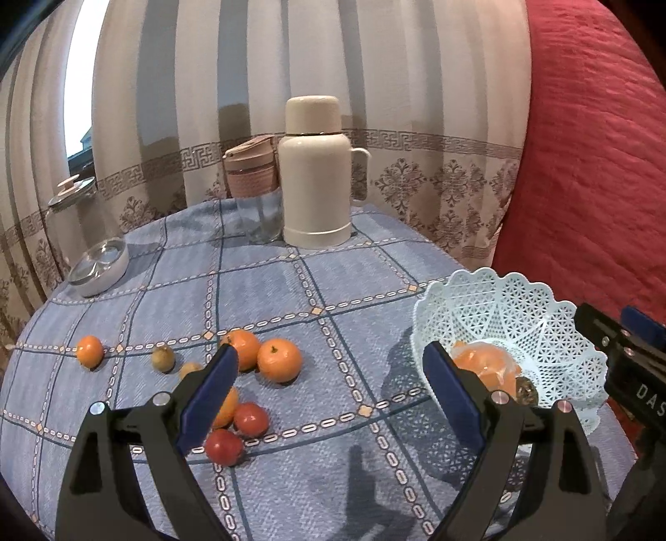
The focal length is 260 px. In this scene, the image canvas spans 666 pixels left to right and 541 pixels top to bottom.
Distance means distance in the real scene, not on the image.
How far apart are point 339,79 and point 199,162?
0.39 metres

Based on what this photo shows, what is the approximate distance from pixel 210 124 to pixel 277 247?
0.33 meters

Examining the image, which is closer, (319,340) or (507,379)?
(507,379)

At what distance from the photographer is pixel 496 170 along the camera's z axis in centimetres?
72.5

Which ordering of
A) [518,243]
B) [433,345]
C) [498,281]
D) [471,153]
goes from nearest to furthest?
[433,345]
[498,281]
[471,153]
[518,243]

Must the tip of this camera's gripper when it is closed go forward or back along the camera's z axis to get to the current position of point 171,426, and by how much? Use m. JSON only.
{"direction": "back", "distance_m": 0.073}

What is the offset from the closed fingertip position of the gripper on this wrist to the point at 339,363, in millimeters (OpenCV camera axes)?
(9, 49, 99)

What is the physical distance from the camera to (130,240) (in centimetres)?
42.5

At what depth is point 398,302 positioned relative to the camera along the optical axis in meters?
0.30

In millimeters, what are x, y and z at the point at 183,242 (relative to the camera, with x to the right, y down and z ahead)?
(-289, -62, 444)

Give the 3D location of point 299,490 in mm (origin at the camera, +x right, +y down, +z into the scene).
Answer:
(-21, 151, 131)

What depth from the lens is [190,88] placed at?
1.268 ft

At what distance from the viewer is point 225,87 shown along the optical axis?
1.412 ft

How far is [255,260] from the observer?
0.38m

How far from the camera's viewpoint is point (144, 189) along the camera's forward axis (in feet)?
1.54

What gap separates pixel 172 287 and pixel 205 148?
291 mm

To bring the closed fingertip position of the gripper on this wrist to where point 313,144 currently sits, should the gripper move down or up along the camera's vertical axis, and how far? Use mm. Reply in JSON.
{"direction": "up", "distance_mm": 224}

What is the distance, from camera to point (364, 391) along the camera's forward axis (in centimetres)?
20.3

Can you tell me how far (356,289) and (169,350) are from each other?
231 mm

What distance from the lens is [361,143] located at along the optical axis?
1.967ft

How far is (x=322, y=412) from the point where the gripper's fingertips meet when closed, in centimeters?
9.6

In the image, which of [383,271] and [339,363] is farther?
[383,271]

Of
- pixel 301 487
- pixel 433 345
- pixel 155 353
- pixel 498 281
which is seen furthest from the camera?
pixel 498 281

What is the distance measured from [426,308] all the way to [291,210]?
0.27m

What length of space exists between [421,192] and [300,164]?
1.687 ft

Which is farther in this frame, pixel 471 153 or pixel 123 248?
pixel 471 153

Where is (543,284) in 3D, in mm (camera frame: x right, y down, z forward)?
(249, 11, 221)
